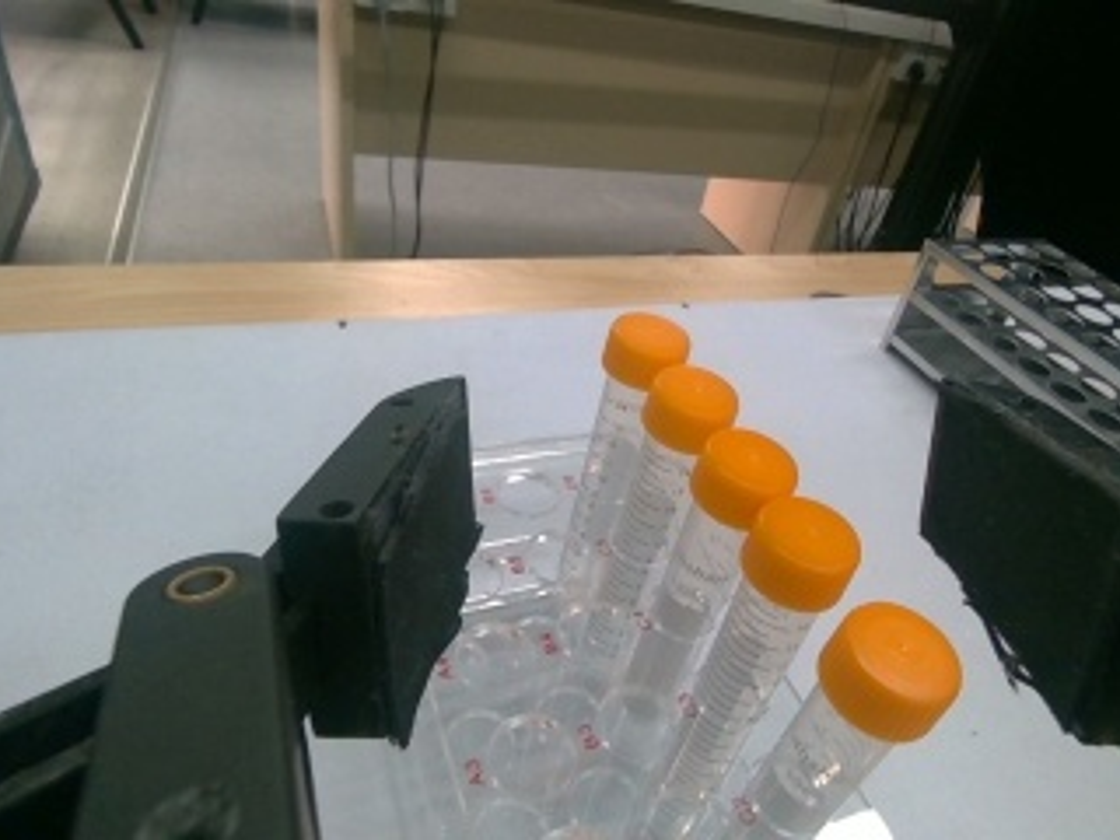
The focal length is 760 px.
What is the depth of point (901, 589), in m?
0.309
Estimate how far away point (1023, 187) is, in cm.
139.8
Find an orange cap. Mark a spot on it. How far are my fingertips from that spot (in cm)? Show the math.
Where the fingertips would meet: at (689, 433), depth ~ 11.2 cm
Orange cap: at (887, 656), depth ~ 12.3 cm
Ahead = object depth - fingertip depth = 12.3 - 11.2 = 1.1 cm
Right of the fingertips ~ 3.3 cm
Down from the fingertips ~ 3.6 cm
Straight-line distance = sqrt(ahead**2 + right**2 + down**2) = sqrt(1.1**2 + 3.3**2 + 3.6**2) = 5.0 cm
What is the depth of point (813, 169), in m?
1.759
